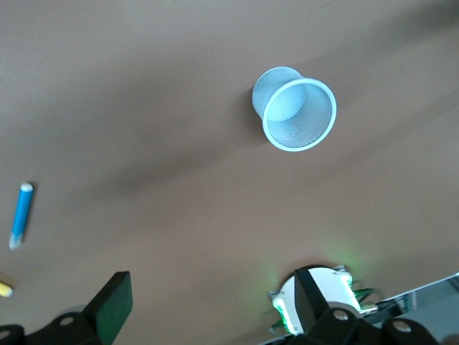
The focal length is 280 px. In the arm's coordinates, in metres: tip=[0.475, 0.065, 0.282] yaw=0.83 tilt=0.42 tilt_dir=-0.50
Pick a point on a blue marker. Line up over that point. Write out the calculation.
Blue marker: pixel (26, 192)
Going straight down, the gripper lands at: (201, 118)
Offset right in the image ≈ -0.273 m
Offset up in the image ≈ -0.098 m
Image right, in the arm's axes = (cos(yaw), sin(yaw)) = (cos(0.83), sin(0.83)) = (0.675, 0.738)
Image up, in the arm's axes = (-sin(yaw), cos(yaw)) = (-0.738, 0.675)
Move = offset right × image right + offset up × image up = -0.273 × (0.675, 0.738) + (-0.098) × (-0.738, 0.675) = (-0.112, -0.268) m
New position = tip + move = (0.475, 0.065) + (-0.112, -0.268) = (0.363, -0.203) m
Length of the move = √((-0.112)² + (-0.268)²) = 0.290 m
Lined up before moving (within 0.02 m)? 0.290 ≥ 0.02, so no
